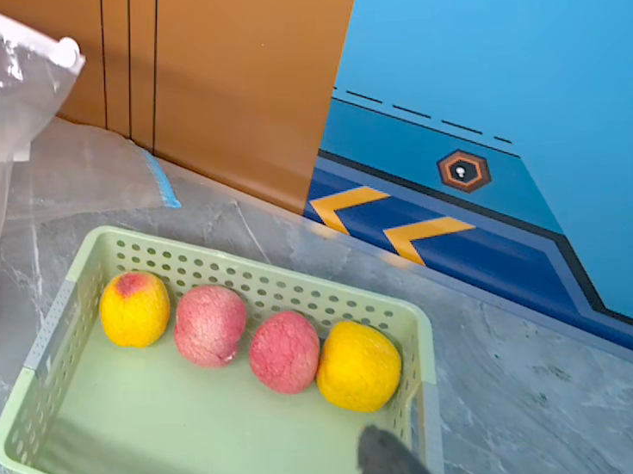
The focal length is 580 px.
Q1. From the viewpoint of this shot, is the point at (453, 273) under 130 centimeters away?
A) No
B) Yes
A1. B

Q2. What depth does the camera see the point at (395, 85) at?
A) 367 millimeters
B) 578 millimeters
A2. B

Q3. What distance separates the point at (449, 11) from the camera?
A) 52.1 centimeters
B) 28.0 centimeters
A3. A

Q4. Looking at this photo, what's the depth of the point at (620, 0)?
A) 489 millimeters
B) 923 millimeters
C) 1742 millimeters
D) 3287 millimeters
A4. A

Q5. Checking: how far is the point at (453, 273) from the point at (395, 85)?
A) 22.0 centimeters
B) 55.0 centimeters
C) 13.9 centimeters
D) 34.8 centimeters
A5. A

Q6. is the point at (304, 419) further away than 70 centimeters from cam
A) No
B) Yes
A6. A

